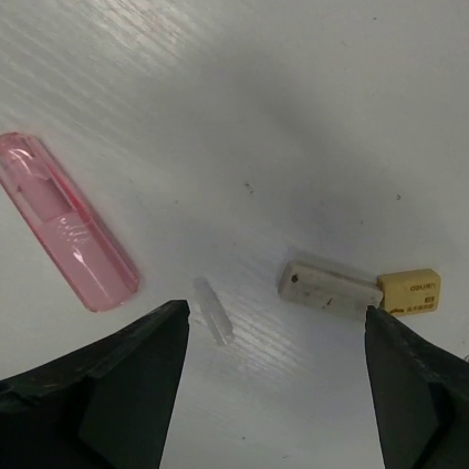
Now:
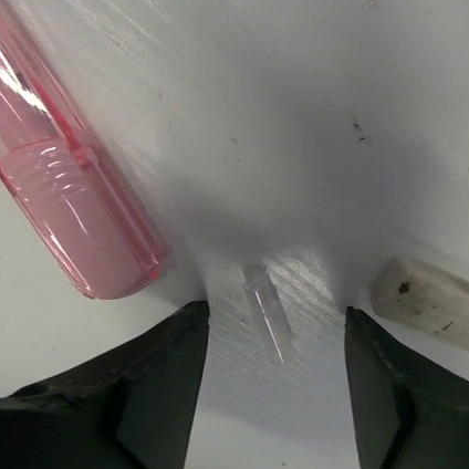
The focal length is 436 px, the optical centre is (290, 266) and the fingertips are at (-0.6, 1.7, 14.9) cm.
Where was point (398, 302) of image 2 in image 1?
[293, 288]
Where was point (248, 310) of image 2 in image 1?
[198, 308]
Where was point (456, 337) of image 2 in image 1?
[337, 309]
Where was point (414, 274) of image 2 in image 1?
[299, 269]
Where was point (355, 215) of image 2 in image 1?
[258, 238]
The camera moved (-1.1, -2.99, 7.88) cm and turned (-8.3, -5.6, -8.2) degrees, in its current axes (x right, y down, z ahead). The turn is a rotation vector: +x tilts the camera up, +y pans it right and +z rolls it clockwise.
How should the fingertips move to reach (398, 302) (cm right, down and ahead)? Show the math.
Same point in image 1: (293, 288)
Lens distortion: small
Corrected for the turn = (293, 288) rotated by (8.3, 5.6, 8.2) degrees = (337, 228)
Shift in y = 228 - 302 = -74 px
Pixels from centre = 228 - 266 = -38 px
Depth = (focal length * move down - pixels from centre * move ahead) / shift = (436 * (-2.99) - (-38) * 7.88) / (-74) = (-1303.64 - (-299.44)) / (-74) = -1004.2 / (-74) = 13.6 cm
Right of the camera = (x - centre x) * depth / focal length = (398 - 290) * 13.6 / 436 = 3.4 cm
Down from the camera = (y - centre y) * depth / focal length = (302 - 266) * 13.6 / 436 = 1.1 cm
From the fingertips = (right, down, depth) - fingertips = (3.4, 1.1, 13.6) - (-0.6, 1.7, 14.9) = (4.0, -0.6, -1.3) cm
Between the fingers? maybe
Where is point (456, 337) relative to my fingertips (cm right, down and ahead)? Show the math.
Same point in image 1: (337, 309)
Lens distortion: small
Corrected for the turn = (337, 309) rotated by (8.3, 5.6, 8.2) degrees = (378, 255)
Shift in y = 255 - 337 = -82 px
Pixels from centre = 255 - 266 = -11 px
Depth = (focal length * move down - pixels from centre * move ahead) / shift = (436 * (-2.99) - (-11) * 7.88) / (-82) = (-1303.64 - (-86.68)) / (-82) = -1216.96 / (-82) = 14.8 cm
Right of the camera = (x - centre x) * depth / focal length = (456 - 290) * 14.8 / 436 = 5.6 cm
Down from the camera = (y - centre y) * depth / focal length = (337 - 266) * 14.8 / 436 = 2.4 cm
From the fingertips = (right, down, depth) - fingertips = (5.6, 2.4, 14.8) - (-0.6, 1.7, 14.9) = (6.2, 0.7, -0.1) cm
Between the fingers? no
